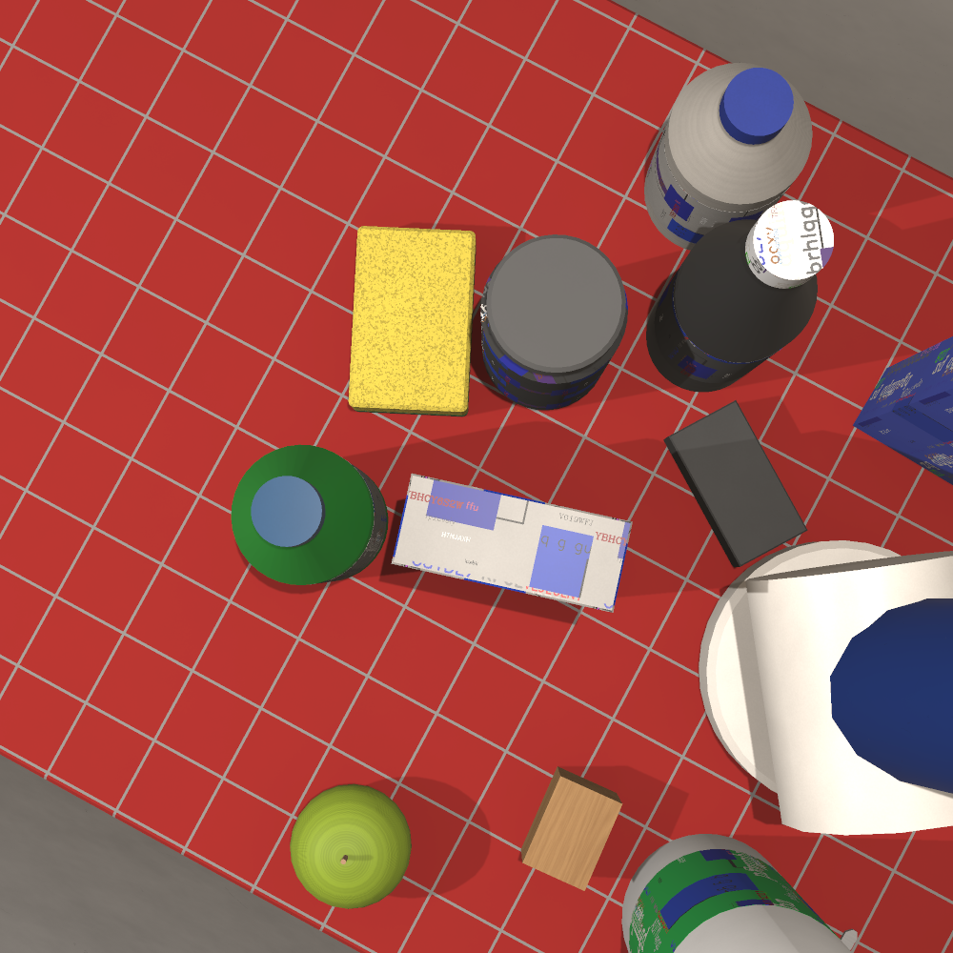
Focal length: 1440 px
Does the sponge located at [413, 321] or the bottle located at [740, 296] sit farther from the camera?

the sponge

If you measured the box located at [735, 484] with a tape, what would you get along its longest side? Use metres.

about 0.075 meters

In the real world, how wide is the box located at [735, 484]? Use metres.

about 0.042 meters

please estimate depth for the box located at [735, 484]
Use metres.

about 0.737 meters

